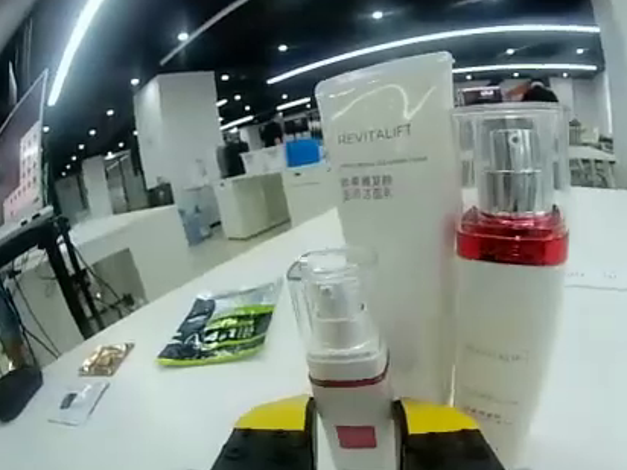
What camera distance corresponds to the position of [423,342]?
120 millimetres

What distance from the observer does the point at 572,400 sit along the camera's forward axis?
12.8 centimetres

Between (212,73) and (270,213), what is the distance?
262.4 centimetres

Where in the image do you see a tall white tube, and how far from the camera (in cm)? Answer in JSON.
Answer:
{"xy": [397, 193], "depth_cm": 10.9}

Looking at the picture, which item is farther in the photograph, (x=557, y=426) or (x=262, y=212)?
(x=262, y=212)

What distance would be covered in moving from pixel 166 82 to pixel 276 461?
4.974 meters

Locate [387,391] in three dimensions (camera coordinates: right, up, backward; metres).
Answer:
(0.024, -0.054, -0.099)

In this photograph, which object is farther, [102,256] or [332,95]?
[102,256]

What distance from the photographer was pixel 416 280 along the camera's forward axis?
11.3cm

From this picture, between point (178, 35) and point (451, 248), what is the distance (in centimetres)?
433.5

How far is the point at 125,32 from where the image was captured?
8.694ft

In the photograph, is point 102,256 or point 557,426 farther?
point 102,256

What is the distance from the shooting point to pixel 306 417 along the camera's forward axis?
86mm

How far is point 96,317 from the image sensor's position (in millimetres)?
1259

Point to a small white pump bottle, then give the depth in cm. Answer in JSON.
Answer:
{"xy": [350, 376], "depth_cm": 9.5}

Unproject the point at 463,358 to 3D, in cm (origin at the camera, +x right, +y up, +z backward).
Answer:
(5.5, -4.6, -10.4)

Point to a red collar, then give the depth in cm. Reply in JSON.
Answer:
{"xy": [512, 239], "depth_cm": 8.0}

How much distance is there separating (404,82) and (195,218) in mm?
4387

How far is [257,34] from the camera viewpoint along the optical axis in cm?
378.3

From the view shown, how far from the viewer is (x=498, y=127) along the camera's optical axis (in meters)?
0.080
